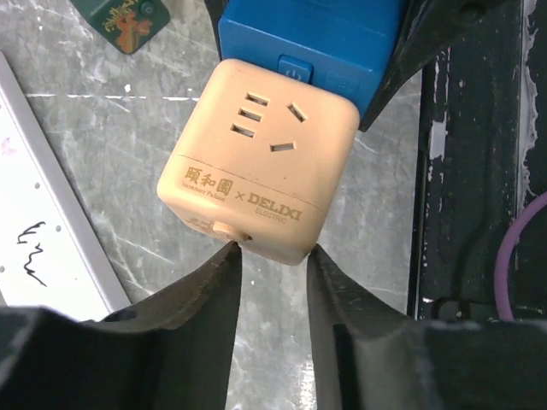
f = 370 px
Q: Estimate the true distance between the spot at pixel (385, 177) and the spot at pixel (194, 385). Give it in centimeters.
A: 24.1
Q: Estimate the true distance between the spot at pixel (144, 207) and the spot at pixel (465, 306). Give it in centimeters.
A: 26.2
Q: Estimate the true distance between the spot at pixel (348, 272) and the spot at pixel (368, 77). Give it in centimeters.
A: 18.3
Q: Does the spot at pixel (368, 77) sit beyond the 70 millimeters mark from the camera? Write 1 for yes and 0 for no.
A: 1
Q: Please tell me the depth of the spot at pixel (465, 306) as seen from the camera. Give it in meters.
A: 0.248
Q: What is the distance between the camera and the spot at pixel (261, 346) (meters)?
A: 0.283
